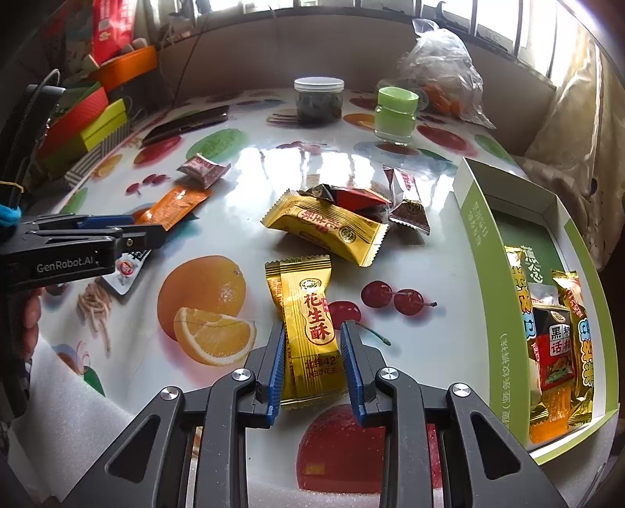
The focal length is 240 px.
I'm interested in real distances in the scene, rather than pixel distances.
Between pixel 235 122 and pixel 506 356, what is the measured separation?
1.372 ft

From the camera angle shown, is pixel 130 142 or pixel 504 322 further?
pixel 130 142

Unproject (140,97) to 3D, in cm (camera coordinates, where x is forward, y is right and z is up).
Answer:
(40.0, -46.3, 45.5)

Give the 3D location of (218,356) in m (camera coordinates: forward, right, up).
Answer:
(0.120, -0.052, -0.051)

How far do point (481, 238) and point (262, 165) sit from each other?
0.21m

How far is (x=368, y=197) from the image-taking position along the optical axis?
0.17 metres

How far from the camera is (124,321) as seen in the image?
0.13 meters

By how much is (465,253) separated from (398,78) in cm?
40.0

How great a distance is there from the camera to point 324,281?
0.425 feet

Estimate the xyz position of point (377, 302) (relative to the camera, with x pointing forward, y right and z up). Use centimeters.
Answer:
(13.8, 3.9, -2.2)

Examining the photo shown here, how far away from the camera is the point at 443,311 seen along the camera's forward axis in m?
0.13

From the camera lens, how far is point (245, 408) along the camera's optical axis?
0.214 feet

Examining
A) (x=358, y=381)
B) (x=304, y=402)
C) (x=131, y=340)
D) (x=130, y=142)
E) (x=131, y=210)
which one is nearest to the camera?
(x=358, y=381)

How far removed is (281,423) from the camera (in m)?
0.10

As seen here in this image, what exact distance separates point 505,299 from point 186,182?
0.29m

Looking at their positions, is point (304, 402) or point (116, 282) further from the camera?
point (116, 282)

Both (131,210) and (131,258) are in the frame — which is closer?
(131,258)

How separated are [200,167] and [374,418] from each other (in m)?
0.24

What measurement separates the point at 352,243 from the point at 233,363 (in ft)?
0.32

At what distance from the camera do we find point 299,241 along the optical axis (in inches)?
6.55

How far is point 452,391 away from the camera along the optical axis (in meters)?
0.06

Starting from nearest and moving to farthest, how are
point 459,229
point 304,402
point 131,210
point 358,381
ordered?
point 358,381, point 304,402, point 459,229, point 131,210

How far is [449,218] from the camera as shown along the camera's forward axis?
7.06 inches
